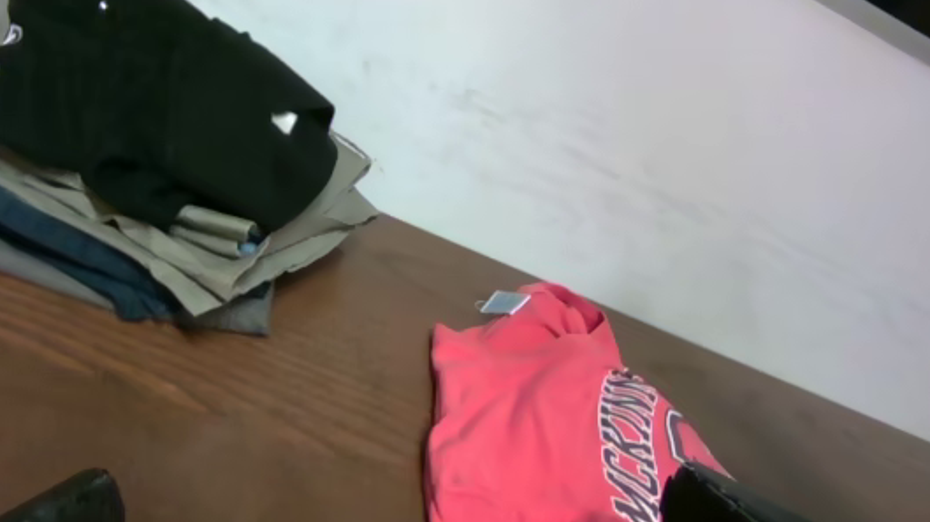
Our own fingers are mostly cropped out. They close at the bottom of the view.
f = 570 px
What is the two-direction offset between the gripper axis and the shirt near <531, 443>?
right 9.3 cm, then down 18.6 cm
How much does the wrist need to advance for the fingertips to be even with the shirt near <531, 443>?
approximately 22.9 cm
